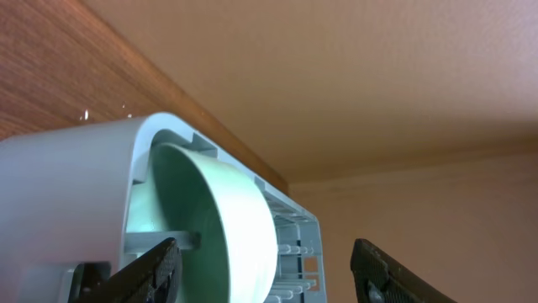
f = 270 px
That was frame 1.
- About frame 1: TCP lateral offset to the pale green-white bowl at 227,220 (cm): 1.6 left
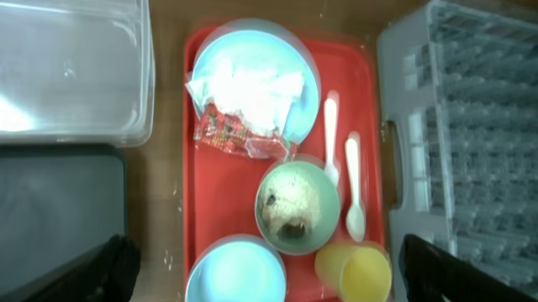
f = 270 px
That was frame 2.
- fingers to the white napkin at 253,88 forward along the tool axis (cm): 32.1
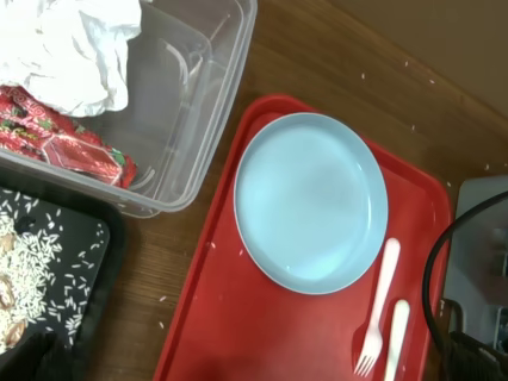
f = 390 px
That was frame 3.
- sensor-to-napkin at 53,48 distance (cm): 28.3
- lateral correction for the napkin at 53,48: left
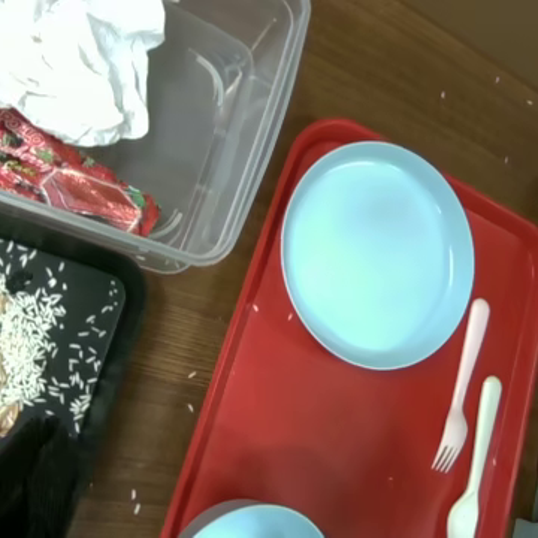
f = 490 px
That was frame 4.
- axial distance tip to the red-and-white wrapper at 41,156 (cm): 23.2
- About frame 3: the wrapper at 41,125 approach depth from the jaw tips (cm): 23.1
